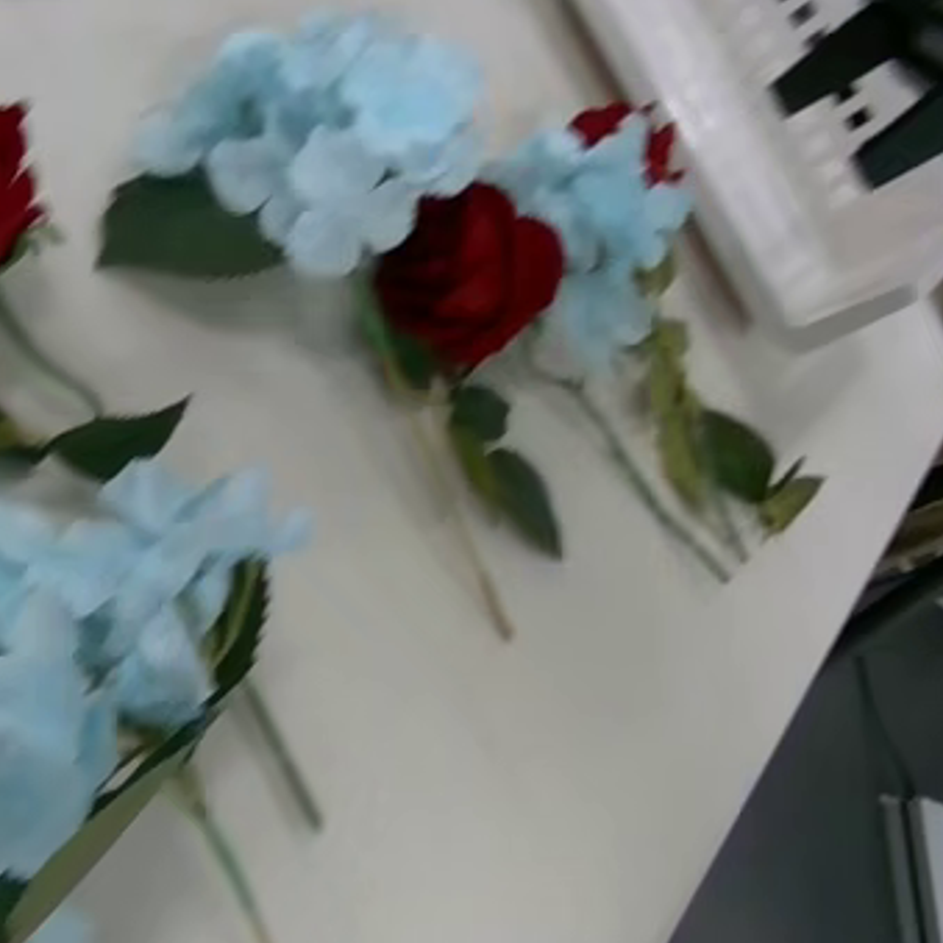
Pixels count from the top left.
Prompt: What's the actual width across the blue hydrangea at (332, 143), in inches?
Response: 4.3 inches

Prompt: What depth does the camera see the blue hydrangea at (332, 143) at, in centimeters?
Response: 45.0 centimeters

